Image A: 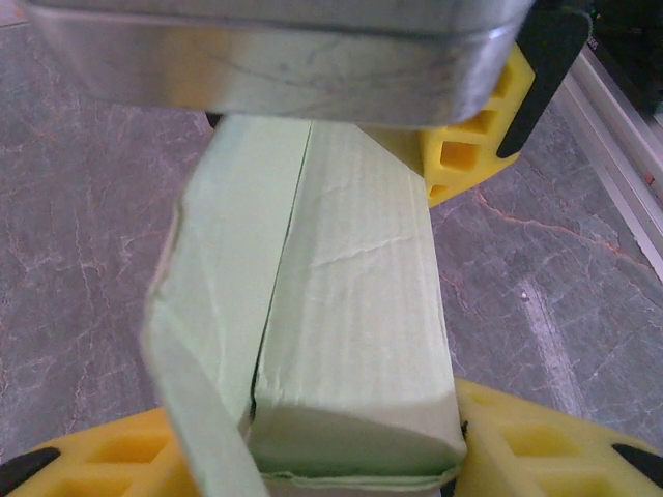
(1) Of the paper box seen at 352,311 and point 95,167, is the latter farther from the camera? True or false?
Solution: true
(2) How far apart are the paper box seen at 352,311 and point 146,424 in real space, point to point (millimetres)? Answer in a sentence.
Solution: distance from the paper box seen at 352,311 to point 146,424 is roughly 41 millimetres
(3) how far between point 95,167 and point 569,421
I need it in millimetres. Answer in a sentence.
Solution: The distance from point 95,167 to point 569,421 is 375 millimetres.
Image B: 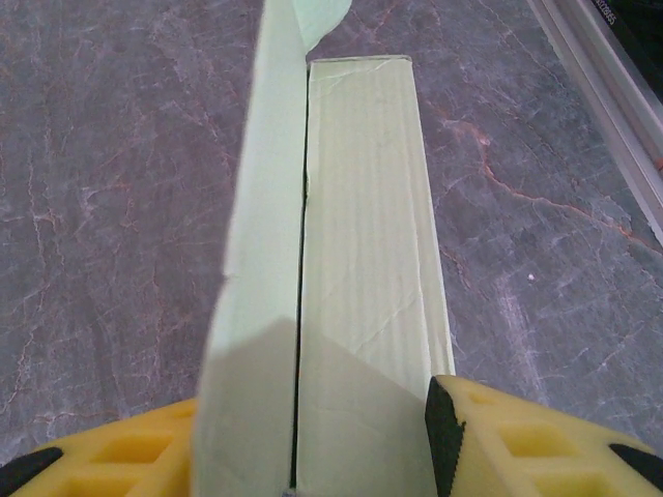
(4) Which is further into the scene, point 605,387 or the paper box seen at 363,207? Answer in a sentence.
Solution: Of point 605,387 and the paper box seen at 363,207, the more remote from the camera is point 605,387.
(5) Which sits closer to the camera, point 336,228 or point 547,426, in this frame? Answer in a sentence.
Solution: Out of point 336,228 and point 547,426, closest to the camera is point 547,426.
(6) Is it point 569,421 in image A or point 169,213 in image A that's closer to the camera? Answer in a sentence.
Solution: Comparing point 569,421 in image A with point 169,213 in image A, the nearer to the camera is point 569,421 in image A.
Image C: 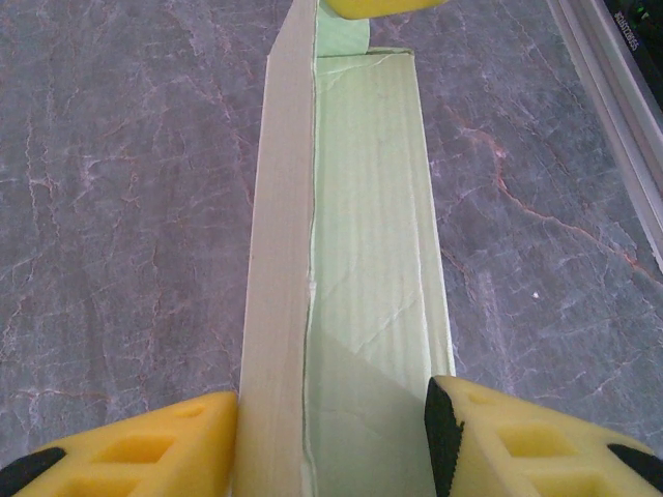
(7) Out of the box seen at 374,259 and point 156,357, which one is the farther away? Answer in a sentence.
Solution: Ranking the box seen at 374,259 and point 156,357 by depth, the farther comes out as point 156,357.
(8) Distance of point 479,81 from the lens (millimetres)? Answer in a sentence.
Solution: Measured from the camera, point 479,81 is 293 millimetres away.
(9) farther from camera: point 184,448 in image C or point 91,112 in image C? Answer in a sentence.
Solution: As for point 184,448 in image C and point 91,112 in image C, the farther away is point 91,112 in image C.
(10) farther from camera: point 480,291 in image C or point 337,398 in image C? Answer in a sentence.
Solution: For point 480,291 in image C versus point 337,398 in image C, the deeper object is point 480,291 in image C.
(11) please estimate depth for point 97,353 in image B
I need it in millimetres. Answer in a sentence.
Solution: The estimated depth of point 97,353 in image B from the camera is 208 millimetres.
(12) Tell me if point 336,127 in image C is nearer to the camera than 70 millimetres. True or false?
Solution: false
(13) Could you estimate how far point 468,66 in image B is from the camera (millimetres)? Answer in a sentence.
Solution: The camera sees point 468,66 in image B at a depth of 299 millimetres.
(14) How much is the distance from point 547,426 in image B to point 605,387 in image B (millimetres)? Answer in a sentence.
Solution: Between point 547,426 in image B and point 605,387 in image B, the distance is 159 millimetres.
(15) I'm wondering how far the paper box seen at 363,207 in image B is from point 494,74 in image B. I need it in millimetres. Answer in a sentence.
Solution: Measured in 3D, the distance from point 494,74 in image B to the paper box seen at 363,207 in image B is 239 millimetres.
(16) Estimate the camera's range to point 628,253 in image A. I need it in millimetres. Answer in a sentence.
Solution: The depth of point 628,253 in image A is 241 millimetres.
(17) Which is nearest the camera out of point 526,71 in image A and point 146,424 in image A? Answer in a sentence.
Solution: Out of point 526,71 in image A and point 146,424 in image A, closest to the camera is point 146,424 in image A.
